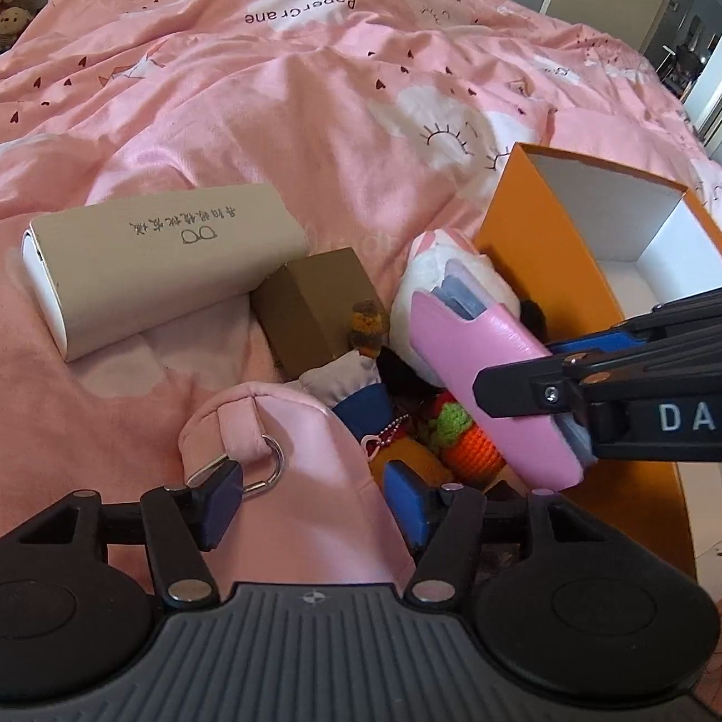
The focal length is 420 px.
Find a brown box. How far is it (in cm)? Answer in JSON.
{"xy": [317, 306], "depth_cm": 21.6}
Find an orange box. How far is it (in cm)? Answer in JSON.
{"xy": [549, 268], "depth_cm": 20.7}
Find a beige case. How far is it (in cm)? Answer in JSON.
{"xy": [163, 262], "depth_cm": 17.3}
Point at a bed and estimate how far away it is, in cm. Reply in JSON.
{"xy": [201, 110], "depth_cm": 25.8}
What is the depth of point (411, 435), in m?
0.209
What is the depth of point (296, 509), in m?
0.159
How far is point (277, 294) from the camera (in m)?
0.226
